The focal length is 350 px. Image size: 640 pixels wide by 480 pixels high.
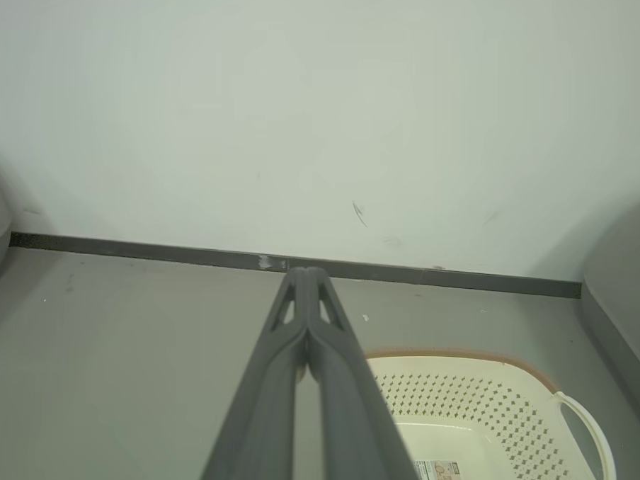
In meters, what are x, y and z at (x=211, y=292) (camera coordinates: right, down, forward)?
(-0.229, 0.110, 0.727)

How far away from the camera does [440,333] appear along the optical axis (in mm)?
685

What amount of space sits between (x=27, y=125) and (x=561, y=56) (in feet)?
3.065

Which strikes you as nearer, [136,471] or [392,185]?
[136,471]

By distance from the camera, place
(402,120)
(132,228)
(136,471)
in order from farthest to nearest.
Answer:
1. (132,228)
2. (402,120)
3. (136,471)

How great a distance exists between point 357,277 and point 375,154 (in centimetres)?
29.4

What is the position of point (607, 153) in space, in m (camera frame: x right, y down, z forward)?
(0.479, -0.143, 0.564)

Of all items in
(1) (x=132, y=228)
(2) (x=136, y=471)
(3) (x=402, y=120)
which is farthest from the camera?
(1) (x=132, y=228)

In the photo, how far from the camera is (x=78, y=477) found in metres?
0.445

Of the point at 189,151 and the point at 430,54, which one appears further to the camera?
the point at 189,151

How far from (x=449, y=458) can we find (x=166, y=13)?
0.785 m

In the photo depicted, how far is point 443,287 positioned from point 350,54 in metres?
0.522

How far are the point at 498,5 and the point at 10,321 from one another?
3.176ft

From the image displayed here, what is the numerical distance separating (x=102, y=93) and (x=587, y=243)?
961 mm

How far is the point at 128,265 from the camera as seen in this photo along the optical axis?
2.522ft

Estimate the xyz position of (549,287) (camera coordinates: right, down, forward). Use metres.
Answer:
(0.502, 0.105, 0.761)

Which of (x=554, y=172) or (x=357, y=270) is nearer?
(x=554, y=172)

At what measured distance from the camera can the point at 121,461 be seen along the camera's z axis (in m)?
0.467

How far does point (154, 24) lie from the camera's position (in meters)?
0.511

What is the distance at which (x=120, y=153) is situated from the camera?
66.3cm

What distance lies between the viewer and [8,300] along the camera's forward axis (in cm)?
65.9

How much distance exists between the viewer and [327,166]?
63.6cm

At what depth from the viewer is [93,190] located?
72.7 cm
